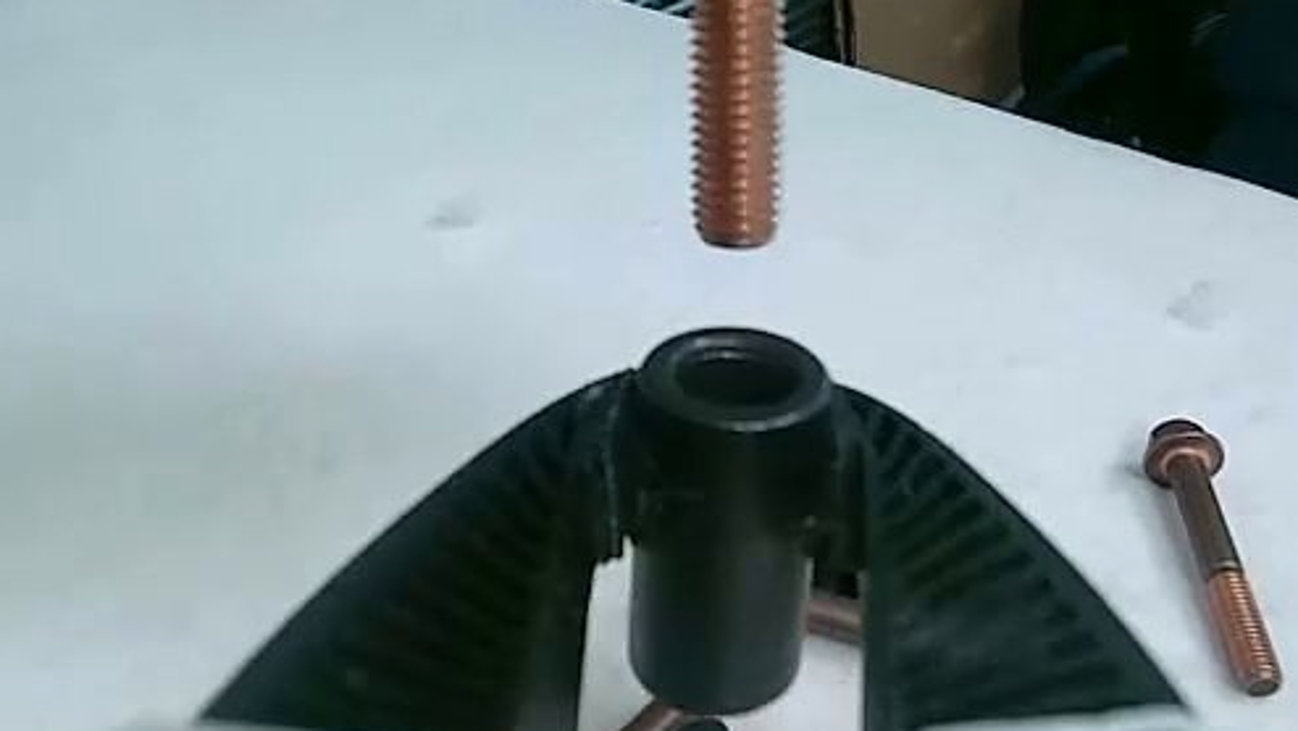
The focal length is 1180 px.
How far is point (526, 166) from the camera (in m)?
0.453
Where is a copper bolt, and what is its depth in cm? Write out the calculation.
Position in the image: (1181, 458)
Edge pixels: (1167, 422), (1279, 683)
Size in pixels = √((1279 − 1167)² + (683 − 422)²) = 284 px
Actual size ≈ 7.1 cm
Depth = focal length × actual size / size in pixels = 1180 × 7.1 / 284 = 29.5 cm
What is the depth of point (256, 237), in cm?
40.2
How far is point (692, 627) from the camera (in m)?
0.105
